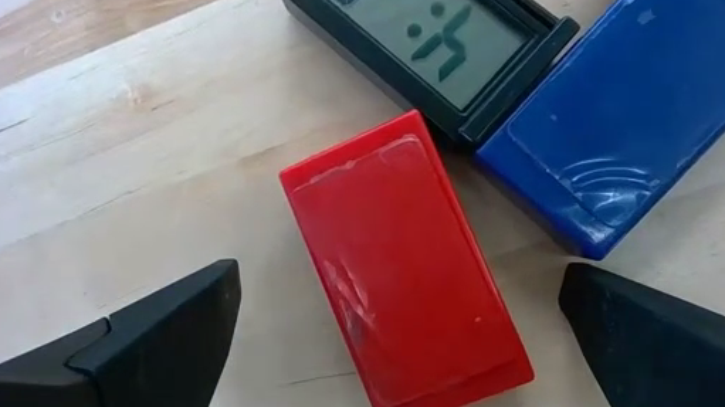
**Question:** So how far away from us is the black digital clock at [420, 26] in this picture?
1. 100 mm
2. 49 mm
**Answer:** 1

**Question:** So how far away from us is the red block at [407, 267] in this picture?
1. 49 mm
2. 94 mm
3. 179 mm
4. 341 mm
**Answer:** 2

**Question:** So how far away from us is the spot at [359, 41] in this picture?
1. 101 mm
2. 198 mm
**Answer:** 1

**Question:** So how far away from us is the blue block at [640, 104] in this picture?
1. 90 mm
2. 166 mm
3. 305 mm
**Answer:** 1

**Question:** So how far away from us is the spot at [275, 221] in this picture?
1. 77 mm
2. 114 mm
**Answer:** 2

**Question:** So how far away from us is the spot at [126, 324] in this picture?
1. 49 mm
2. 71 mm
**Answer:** 2

